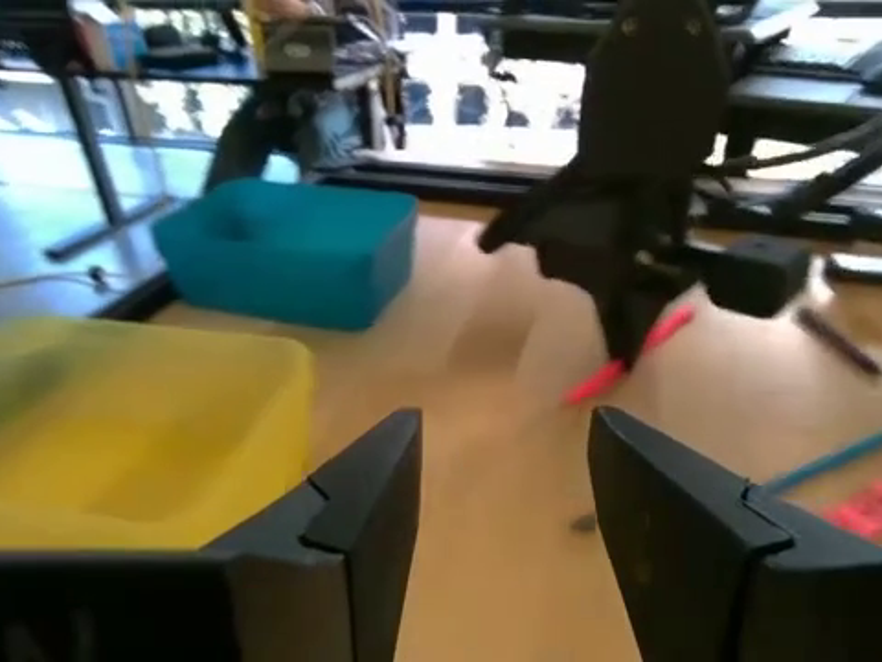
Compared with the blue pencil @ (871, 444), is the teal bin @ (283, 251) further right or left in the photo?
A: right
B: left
B
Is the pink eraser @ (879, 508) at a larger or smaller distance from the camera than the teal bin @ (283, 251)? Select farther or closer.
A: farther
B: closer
B
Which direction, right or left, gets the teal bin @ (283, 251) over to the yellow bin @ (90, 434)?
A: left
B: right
A
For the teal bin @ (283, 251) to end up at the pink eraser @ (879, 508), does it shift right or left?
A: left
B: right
B
